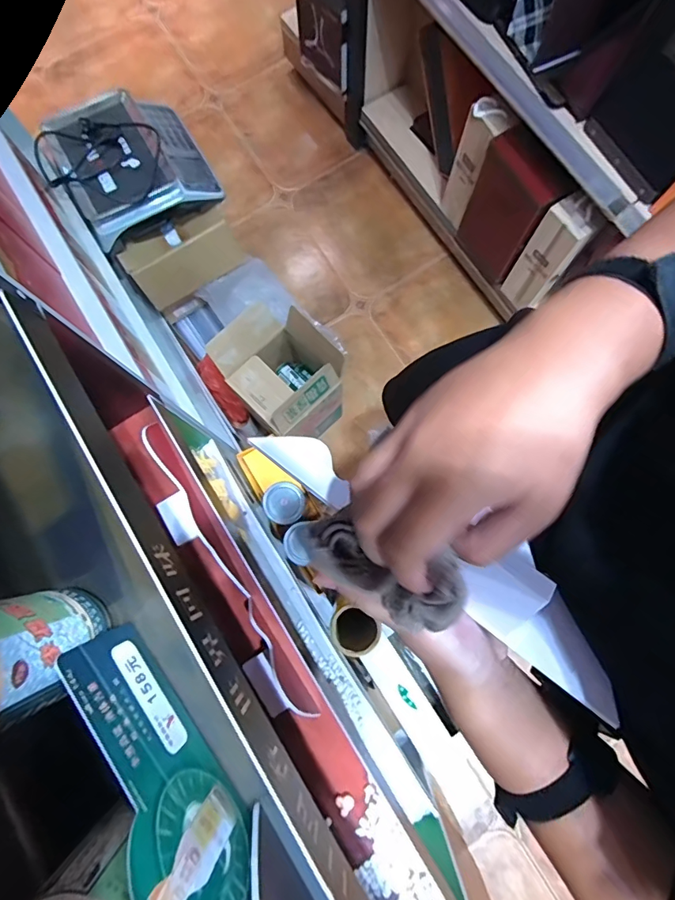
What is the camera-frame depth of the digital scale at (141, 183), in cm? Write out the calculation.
Edge pixels: (48, 183), (179, 118)
Actual size parallel to the image plane ≈ 38.2 cm
Size in pixels = √((179 - 48)² + (183 - 118)²) = 146 px
Focal length ≈ 460 px
Depth = focal length · actual size / size in pixels = 460 · 38.2 / 146 = 120.4 cm
